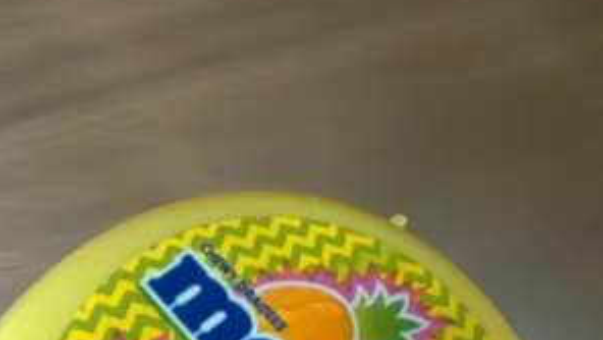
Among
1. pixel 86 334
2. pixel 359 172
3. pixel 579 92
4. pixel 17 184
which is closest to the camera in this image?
pixel 86 334

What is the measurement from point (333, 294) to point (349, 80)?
0.13 m

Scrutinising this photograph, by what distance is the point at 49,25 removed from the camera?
0.552 feet

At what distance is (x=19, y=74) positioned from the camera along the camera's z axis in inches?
6.54

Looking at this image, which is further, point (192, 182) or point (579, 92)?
point (579, 92)

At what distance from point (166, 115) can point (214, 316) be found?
0.385ft

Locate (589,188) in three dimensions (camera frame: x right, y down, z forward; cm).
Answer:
(9.3, 0.6, 21.5)

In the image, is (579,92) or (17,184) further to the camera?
(579,92)

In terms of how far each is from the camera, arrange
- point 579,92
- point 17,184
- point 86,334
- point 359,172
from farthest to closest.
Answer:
point 579,92, point 359,172, point 17,184, point 86,334

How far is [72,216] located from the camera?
169 mm

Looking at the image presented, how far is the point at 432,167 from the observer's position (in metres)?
0.20

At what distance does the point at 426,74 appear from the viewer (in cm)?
19.8

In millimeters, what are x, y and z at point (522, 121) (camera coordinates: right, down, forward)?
(68, -15, 208)

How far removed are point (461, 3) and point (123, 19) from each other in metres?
0.10

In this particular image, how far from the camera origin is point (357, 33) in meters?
0.19

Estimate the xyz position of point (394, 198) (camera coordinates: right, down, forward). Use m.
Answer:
(0.027, 0.009, 0.195)

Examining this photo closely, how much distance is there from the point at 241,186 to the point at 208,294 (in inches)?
4.54

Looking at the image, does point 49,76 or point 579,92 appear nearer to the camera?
point 49,76

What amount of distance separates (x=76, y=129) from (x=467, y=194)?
115 mm

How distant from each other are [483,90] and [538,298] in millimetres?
68

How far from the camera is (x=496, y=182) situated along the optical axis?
0.20 metres

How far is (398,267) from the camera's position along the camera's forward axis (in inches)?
2.86

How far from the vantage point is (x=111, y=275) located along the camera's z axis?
0.07 metres
